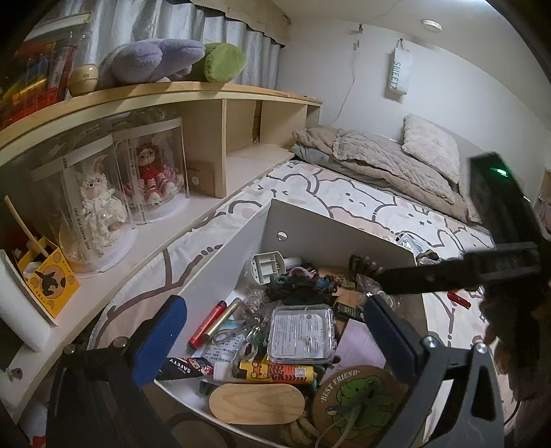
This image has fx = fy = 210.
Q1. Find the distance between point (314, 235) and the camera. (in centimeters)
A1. 35.2 cm or so.

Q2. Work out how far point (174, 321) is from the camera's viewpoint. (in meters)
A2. 0.090 m, roughly.

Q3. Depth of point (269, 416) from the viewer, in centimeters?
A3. The camera is 14.2 cm from point (269, 416).

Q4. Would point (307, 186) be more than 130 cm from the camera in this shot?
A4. no

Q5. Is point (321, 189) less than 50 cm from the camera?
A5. no

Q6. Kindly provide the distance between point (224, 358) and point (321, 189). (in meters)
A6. Estimated: 0.633 m.

